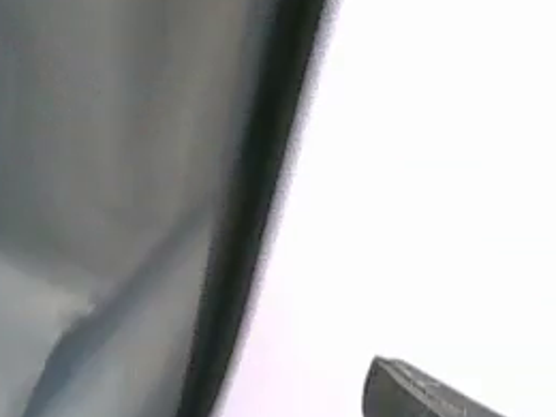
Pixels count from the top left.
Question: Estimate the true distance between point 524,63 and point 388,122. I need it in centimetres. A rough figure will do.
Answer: approx 5 cm

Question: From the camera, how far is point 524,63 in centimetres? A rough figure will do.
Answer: Depth: 28 cm.

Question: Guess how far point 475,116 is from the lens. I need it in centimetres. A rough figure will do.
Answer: Roughly 30 cm from the viewpoint.

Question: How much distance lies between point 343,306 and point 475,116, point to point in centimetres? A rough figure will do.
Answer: 9 cm or so.

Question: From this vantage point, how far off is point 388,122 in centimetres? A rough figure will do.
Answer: I'd say 31 cm.

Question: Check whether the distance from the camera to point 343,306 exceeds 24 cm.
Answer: Yes.

